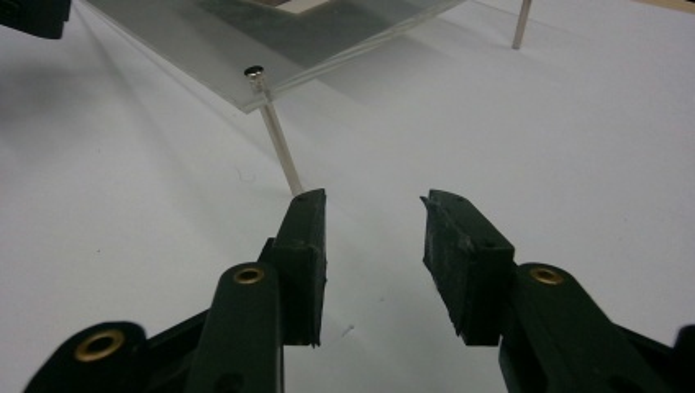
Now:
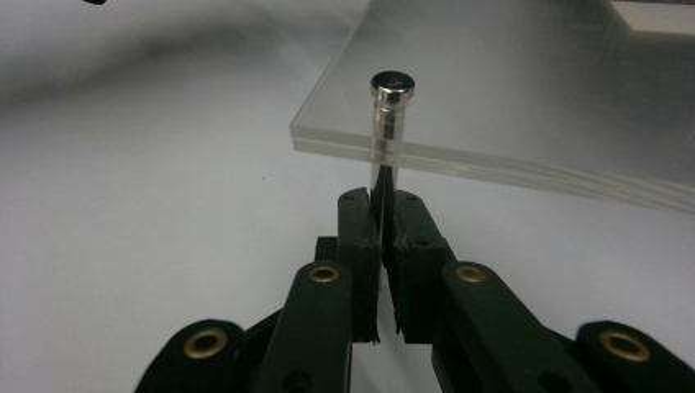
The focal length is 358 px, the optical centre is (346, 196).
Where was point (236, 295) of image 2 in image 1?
[87, 218]
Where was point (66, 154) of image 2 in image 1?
out of view
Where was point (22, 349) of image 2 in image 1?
out of view
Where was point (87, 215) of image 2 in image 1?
out of view
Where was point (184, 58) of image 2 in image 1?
[33, 86]
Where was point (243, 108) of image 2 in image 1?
[86, 113]
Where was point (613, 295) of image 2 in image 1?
[316, 170]
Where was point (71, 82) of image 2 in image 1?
out of view
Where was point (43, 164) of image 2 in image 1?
out of view
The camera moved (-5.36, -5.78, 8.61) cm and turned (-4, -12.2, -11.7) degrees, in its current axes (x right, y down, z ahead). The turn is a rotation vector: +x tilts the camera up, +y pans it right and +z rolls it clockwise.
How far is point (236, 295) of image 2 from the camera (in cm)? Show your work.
In image 1: (87, 218)
Lens distortion: small
Without the rotation = (87, 218) rotated by (4, 12.2, 11.7) degrees = (191, 152)
Disparity in y = 152 - 295 = -143 px
Pixels from centre = 152 - 196 = -44 px
Depth = (focal length * move down - pixels from centre * move ahead) / disparity = (358 * (-5.78) - (-44) * 8.61) / (-143) = (-2069.24 - (-378.84)) / (-143) = -1690.4 / (-143) = 11.8 cm
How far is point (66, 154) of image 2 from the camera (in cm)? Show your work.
In image 1: out of view, so can't triangulate
Depth by eye ≈ 16.1 cm
